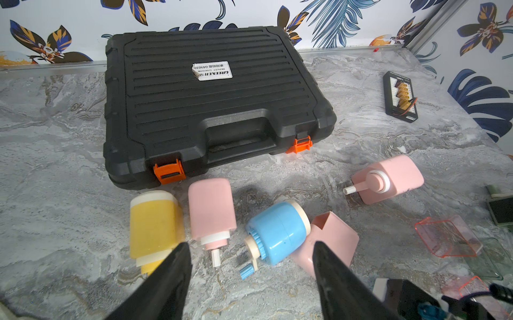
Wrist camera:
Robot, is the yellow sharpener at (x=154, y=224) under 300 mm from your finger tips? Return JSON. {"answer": true}
